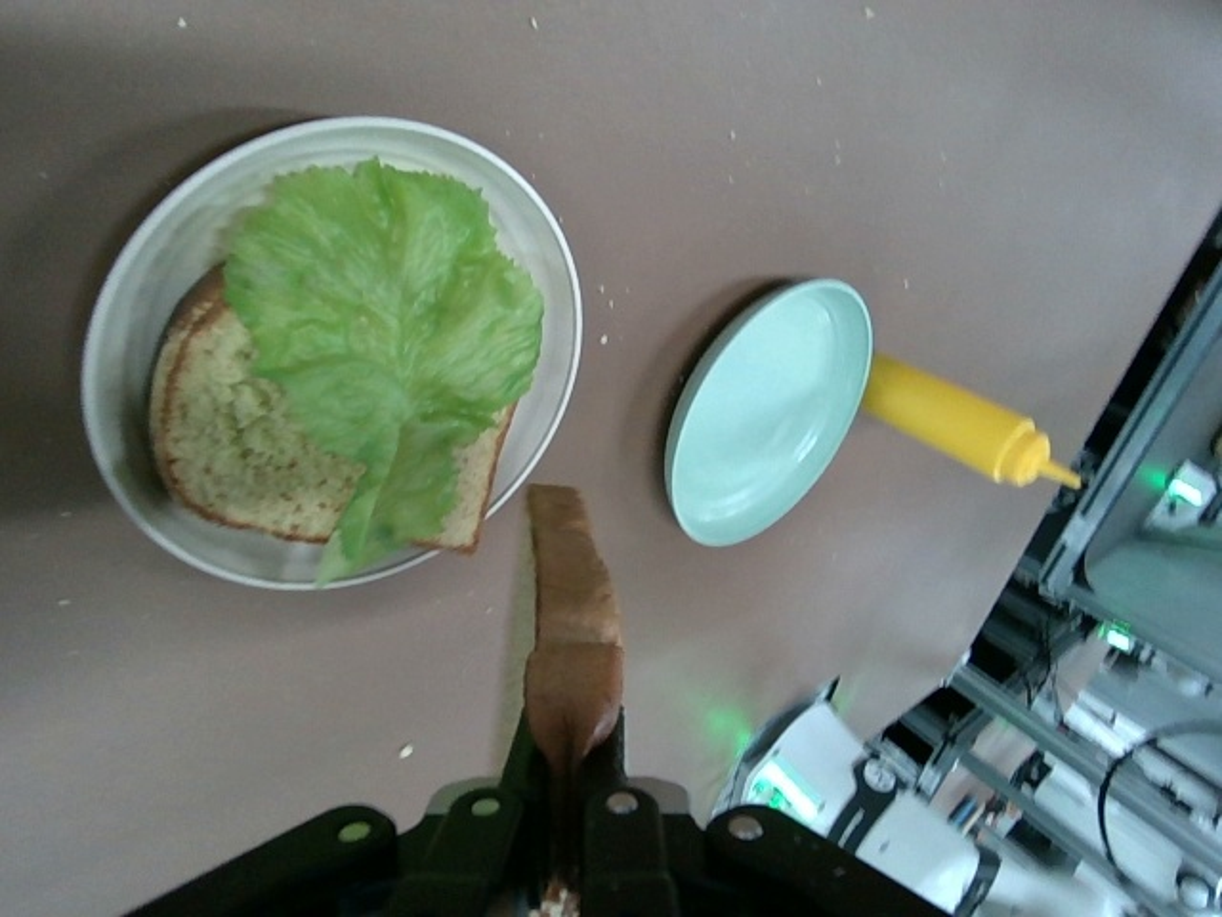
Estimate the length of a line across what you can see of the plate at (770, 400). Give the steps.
Actual span ~ 19.8 cm
Opposite edges: (693, 539), (836, 282)
Span in the image = sqrt((836 - 693)**2 + (539 - 282)**2) = 294 px
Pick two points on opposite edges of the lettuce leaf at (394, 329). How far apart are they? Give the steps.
Actual span ~ 14.5 cm
Opposite edges: (342, 168), (452, 506)
Span in the image = sqrt((452 - 342)**2 + (506 - 168)**2) = 355 px
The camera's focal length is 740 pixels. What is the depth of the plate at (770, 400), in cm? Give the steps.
Depth = focal length * actual span / span in the image = 740 * 19.8 / 294 = 49.8 cm
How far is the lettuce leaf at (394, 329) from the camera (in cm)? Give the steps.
Depth = focal length * actual span / span in the image = 740 * 14.5 / 355 = 30.2 cm
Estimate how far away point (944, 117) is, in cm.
51.2
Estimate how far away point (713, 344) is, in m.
0.45
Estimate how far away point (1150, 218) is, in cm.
91.2
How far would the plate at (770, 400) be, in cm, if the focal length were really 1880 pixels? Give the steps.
Depth = focal length * actual span / span in the image = 1880 * 19.8 / 294 = 126.6 cm
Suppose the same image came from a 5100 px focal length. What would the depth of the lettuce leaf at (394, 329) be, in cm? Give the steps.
Depth = focal length * actual span / span in the image = 5100 * 14.5 / 355 = 208.3 cm
